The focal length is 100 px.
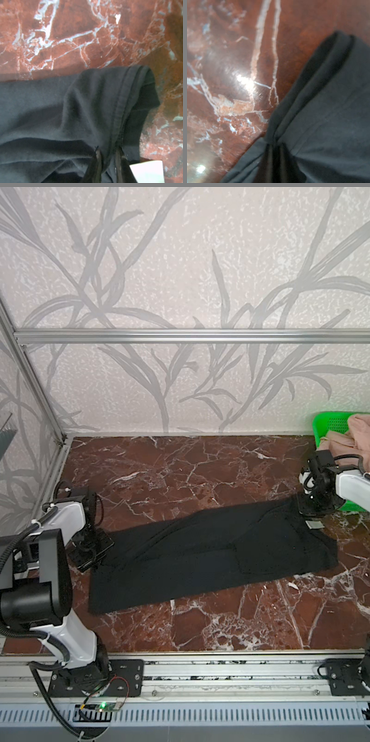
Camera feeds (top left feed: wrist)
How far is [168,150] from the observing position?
0.297 ft

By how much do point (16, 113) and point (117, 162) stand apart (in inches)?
4.60

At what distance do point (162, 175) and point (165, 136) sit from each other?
4.4 centimetres

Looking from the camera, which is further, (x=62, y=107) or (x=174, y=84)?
(x=62, y=107)

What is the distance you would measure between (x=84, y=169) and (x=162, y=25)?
14.8 cm

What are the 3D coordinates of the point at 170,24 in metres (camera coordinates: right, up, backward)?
(0.061, 0.049, -0.071)

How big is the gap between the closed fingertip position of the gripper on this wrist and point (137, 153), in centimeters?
3.5

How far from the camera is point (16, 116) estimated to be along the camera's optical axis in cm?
12.7

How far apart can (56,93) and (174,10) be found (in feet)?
0.39

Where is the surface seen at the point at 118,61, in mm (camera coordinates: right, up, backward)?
(24, 25, -88)

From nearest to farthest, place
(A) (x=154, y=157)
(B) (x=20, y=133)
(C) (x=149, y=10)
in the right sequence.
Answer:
(C) (x=149, y=10)
(A) (x=154, y=157)
(B) (x=20, y=133)

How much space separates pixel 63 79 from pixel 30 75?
0.116 feet

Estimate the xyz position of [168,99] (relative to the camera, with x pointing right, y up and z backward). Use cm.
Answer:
(6.9, -0.7, -8.1)

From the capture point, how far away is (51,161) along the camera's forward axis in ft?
0.41

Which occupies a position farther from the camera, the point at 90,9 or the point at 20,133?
the point at 20,133

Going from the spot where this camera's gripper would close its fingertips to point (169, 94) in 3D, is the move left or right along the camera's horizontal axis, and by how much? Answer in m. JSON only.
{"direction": "right", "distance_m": 0.054}

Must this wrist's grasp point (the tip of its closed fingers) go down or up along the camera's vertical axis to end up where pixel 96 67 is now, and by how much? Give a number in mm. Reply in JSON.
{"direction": "up", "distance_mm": 72}

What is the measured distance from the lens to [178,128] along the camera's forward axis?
8.4 cm

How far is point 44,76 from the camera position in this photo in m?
0.11

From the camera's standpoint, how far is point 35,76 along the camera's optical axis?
0.11m

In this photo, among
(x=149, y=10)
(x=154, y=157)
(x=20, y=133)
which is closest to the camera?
(x=149, y=10)

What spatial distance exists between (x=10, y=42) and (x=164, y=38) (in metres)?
0.14

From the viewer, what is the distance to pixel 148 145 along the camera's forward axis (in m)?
0.10

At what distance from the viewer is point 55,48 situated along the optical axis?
101mm

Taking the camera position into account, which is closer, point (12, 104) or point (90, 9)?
point (90, 9)

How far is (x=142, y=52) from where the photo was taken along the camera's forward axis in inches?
3.17

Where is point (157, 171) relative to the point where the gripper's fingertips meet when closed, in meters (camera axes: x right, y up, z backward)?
(0.055, -0.028, -0.005)
